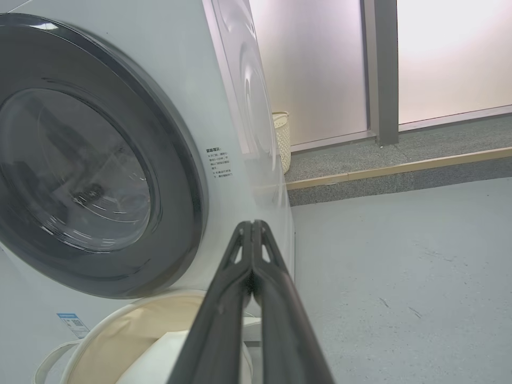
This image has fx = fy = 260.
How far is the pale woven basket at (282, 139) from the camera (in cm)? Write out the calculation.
True size ≈ 25.6 cm
Edge pixels: (280, 111), (285, 172)
Size in the image = √((285 − 280)² + (172 − 111)²) = 61 px
Depth = focal length × true size / size in the image = 260 × 25.6 / 61 = 109.1 cm
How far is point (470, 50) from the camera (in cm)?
107.3
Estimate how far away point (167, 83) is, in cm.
35.9
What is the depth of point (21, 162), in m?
0.488
